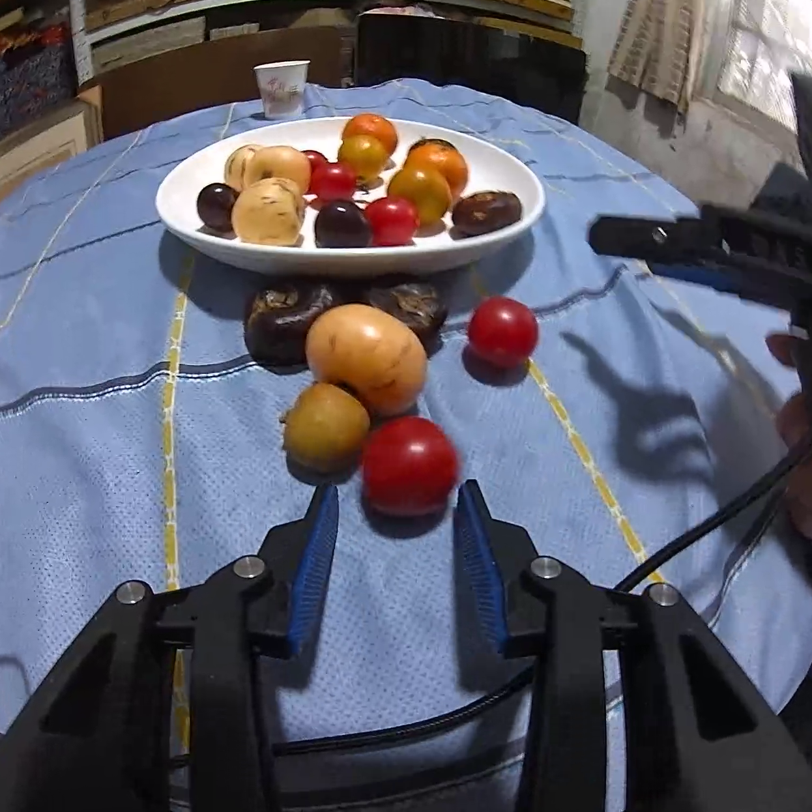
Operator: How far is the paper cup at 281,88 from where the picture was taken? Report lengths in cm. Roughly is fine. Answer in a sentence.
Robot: The camera is separated from the paper cup at 281,88 by 40 cm.
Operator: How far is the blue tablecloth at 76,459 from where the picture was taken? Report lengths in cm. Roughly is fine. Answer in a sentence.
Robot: The camera is separated from the blue tablecloth at 76,459 by 13 cm.
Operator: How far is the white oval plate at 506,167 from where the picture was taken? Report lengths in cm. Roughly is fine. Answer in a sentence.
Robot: The camera is separated from the white oval plate at 506,167 by 26 cm.
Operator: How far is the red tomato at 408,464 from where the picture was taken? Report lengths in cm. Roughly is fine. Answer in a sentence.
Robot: The camera is separated from the red tomato at 408,464 by 11 cm.
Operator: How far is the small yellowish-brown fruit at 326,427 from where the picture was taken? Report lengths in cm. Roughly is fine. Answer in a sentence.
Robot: The camera is separated from the small yellowish-brown fruit at 326,427 by 12 cm.
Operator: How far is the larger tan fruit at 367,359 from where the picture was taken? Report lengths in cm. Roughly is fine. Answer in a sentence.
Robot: The camera is separated from the larger tan fruit at 367,359 by 12 cm.
